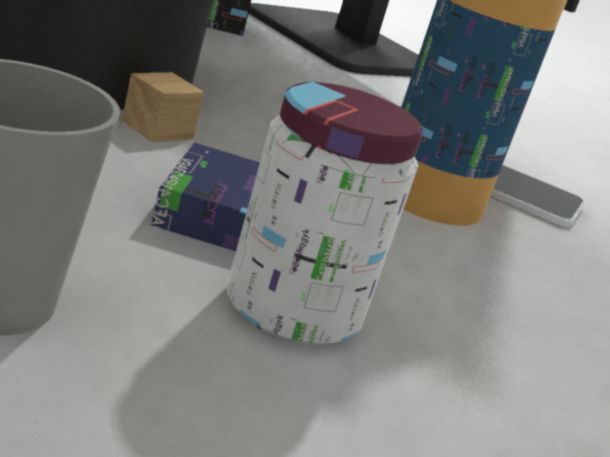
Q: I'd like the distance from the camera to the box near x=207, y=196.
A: 54.4 cm
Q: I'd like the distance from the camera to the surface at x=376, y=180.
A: 43.3 cm
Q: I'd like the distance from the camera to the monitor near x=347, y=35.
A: 111.5 cm
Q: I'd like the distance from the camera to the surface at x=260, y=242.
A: 45.9 cm
